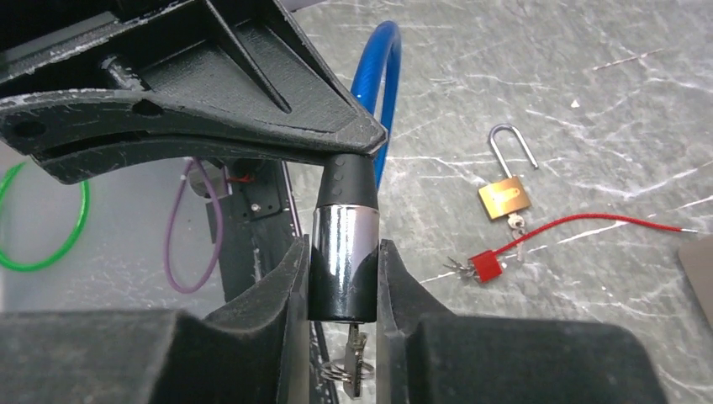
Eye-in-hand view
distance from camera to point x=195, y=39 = 136 mm
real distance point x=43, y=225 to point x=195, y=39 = 657 mm
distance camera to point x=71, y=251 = 571 mm
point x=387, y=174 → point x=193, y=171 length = 305 mm
